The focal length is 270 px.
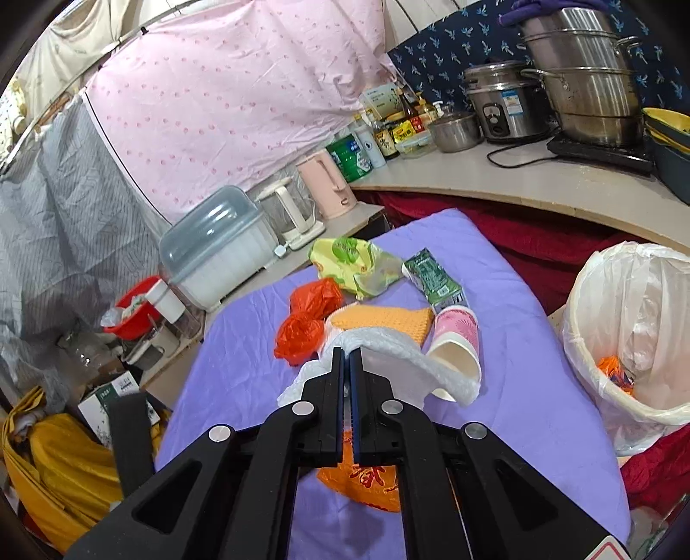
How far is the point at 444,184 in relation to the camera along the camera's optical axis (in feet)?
1.933

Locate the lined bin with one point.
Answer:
(604, 387)

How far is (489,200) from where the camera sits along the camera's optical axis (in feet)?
1.920

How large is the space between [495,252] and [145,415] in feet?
1.533

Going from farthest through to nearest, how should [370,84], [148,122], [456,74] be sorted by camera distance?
[370,84] → [456,74] → [148,122]

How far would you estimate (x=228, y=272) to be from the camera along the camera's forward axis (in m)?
0.815

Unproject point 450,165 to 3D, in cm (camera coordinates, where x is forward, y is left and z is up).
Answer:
(68.0, -30.2, 36.3)

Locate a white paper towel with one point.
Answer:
[388, 349]

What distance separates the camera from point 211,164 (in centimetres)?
84.1

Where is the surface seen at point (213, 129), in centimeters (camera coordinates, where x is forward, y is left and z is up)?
(78.4, 50.5, 60.6)

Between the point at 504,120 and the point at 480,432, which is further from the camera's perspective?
the point at 504,120

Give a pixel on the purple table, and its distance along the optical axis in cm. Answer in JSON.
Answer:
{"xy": [517, 344], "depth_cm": 25.3}

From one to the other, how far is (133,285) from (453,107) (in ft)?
5.344

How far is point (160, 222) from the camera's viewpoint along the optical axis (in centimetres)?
82.3

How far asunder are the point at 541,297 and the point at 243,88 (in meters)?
1.209

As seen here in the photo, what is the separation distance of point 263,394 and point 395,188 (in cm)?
65.8

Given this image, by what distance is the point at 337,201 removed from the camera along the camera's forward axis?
92.5cm

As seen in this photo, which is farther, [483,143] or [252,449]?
[483,143]

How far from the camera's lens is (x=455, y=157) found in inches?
28.16

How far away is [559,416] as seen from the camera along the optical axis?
169 mm
